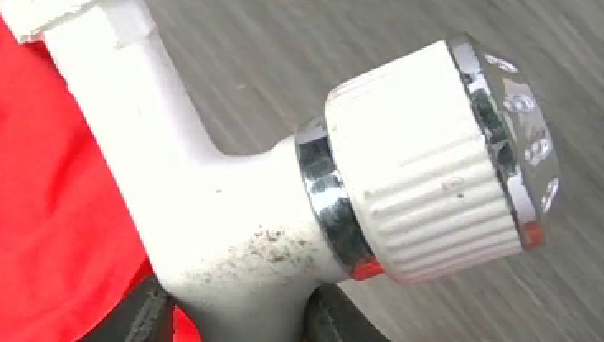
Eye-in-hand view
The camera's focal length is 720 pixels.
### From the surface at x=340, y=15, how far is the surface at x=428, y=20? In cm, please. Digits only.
3.5

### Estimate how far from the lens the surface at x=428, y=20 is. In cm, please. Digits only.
28.5

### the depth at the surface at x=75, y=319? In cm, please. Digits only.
27.8

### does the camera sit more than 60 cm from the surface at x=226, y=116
No

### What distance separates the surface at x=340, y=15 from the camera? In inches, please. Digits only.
11.6

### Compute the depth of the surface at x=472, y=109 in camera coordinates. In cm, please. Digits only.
10.4

